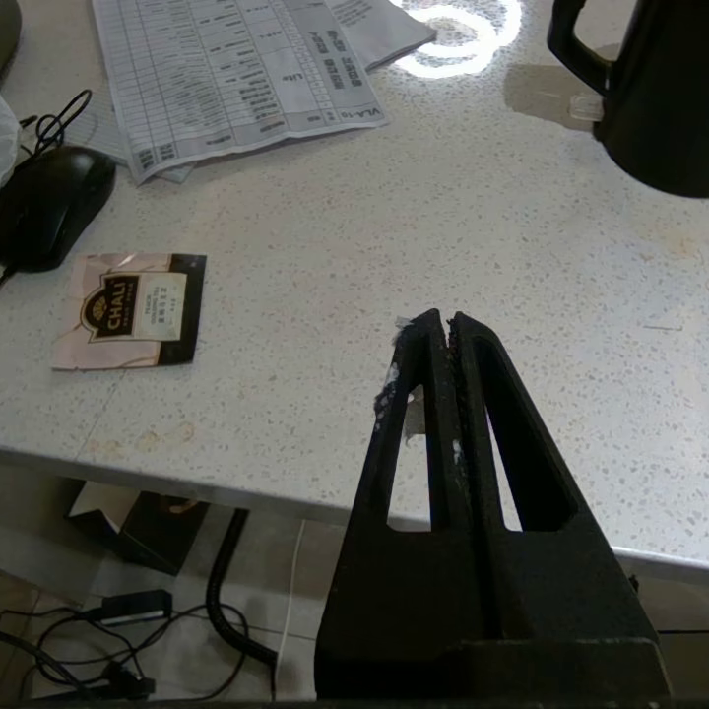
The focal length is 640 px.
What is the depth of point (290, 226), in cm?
45.7
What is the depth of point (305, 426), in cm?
37.7
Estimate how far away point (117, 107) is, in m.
0.513
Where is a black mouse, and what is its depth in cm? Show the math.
Location: (55, 193)
Edge pixels: (3, 265), (86, 149)
Apparent size = √((86 - 3)² + (265 - 149)²) = 143 px
True size ≈ 10.6 cm
Distance = focal length × true size / apparent size = 640 × 10.6 / 143 = 47.4 cm
